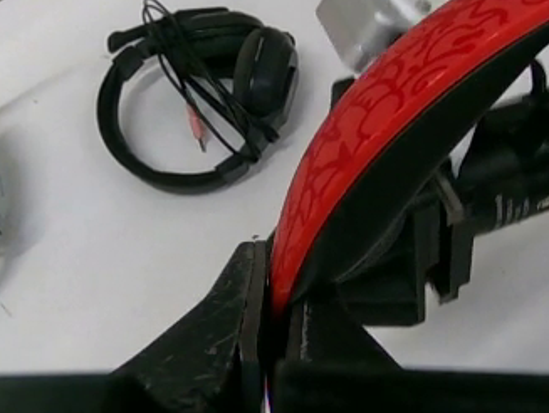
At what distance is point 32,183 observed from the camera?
0.606m

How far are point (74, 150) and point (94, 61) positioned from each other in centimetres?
10.3

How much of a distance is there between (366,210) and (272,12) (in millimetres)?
592

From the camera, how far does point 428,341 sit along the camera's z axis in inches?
19.87

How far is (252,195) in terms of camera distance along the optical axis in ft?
1.896

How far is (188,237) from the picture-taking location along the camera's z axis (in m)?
0.566

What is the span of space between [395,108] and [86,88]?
59.0 cm

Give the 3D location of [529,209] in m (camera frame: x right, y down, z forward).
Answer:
(0.116, 0.001, 0.293)

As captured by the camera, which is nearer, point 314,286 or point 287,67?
point 314,286

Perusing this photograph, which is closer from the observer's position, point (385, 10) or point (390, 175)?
point (390, 175)

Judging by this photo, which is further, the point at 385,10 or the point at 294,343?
the point at 385,10

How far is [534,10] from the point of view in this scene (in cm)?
9.4

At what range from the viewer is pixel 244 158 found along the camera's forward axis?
559mm

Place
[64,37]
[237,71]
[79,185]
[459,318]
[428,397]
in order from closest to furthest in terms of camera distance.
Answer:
[428,397]
[459,318]
[237,71]
[79,185]
[64,37]

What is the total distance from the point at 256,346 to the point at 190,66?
507 millimetres

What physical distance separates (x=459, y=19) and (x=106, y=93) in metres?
0.518

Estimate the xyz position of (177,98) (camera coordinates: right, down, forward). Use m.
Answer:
(-0.092, -0.103, 0.631)

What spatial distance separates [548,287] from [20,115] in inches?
19.74

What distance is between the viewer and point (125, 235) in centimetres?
57.3

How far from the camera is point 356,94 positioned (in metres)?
0.113

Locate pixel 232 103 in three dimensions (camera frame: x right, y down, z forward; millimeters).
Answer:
(-35, -87, 556)

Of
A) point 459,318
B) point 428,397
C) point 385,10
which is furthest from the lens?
point 459,318

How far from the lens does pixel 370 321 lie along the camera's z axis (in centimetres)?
32.4
